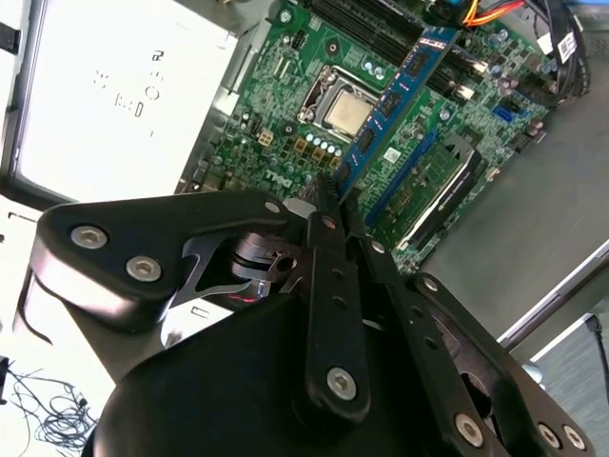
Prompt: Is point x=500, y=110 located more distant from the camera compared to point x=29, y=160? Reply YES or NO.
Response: YES

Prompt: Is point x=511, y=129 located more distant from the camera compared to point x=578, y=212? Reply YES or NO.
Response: YES

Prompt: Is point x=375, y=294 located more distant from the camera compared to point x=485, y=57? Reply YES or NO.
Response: NO

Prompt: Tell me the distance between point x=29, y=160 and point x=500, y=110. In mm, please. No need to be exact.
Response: Roughly 341 mm

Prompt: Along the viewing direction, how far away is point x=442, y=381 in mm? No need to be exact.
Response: Roughly 77 mm

